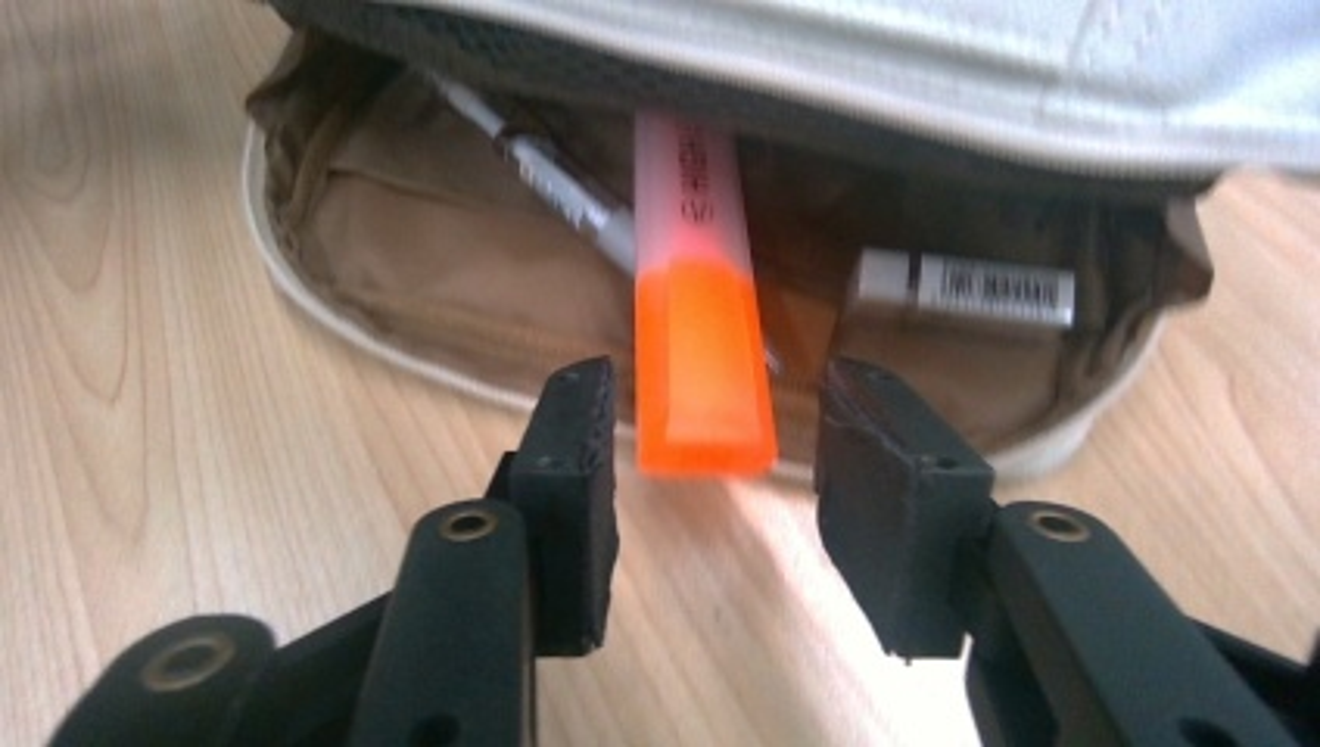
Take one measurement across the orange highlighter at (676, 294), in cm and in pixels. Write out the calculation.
Real size ≈ 2.4 cm
Edges: (632, 296), (754, 292)
Size in the image = sqrt((754 - 632)^2 + (296 - 292)^2) = 122 px
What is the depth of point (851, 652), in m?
0.134
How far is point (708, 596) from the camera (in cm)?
14.0
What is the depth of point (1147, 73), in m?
0.091
